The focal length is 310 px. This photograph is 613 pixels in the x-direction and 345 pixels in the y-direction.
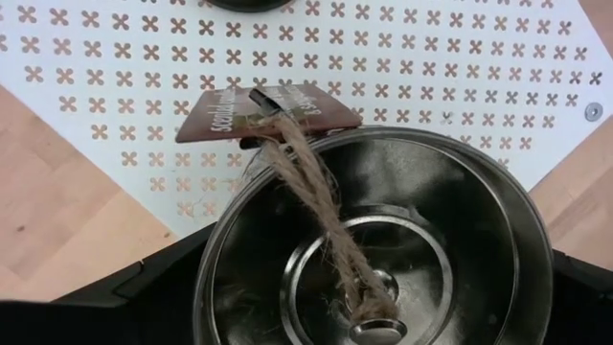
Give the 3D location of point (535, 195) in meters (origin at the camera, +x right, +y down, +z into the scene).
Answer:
(0.241, 0.020, 0.327)

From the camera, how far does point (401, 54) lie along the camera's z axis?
0.147 metres

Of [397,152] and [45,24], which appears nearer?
[397,152]

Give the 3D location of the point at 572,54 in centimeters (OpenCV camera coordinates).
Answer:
(13.7, -6.3, 16.0)

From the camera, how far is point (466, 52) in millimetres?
152

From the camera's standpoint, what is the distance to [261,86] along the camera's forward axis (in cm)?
13.9

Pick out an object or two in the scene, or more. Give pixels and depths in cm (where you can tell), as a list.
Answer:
- silver-glass candle holder [373,250]
- twine-tied brown tag [263,113]: 8.2 cm

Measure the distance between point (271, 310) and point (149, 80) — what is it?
10.9cm

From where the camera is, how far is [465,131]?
15.9 centimetres

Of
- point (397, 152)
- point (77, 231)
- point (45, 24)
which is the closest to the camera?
point (397, 152)

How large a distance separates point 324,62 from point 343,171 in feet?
0.281

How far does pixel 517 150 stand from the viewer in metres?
0.164

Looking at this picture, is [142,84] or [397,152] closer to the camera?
[397,152]

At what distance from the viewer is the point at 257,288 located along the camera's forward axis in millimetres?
79

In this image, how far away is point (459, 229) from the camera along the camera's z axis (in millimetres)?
79

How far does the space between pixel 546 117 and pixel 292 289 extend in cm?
16.7

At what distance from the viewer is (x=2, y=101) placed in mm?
246

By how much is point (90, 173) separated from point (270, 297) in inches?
10.20
